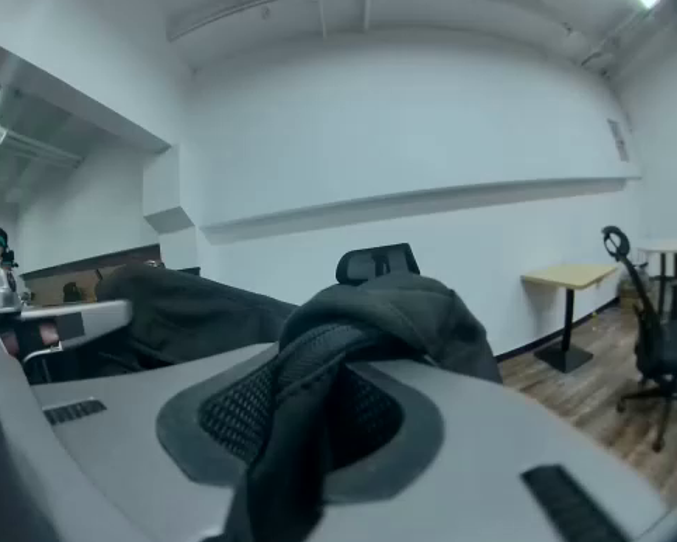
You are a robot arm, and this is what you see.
measured depth of point column 424, row 223 ... 1.37 metres
point column 315, row 82 → point column 222, row 100 length ... 0.75 metres
point-to-point distance point column 424, row 223–point column 325, row 268 ... 0.73 metres
measured depth of point column 315, row 82 ... 1.17 metres
estimated depth of point column 325, row 268 ... 1.40 metres
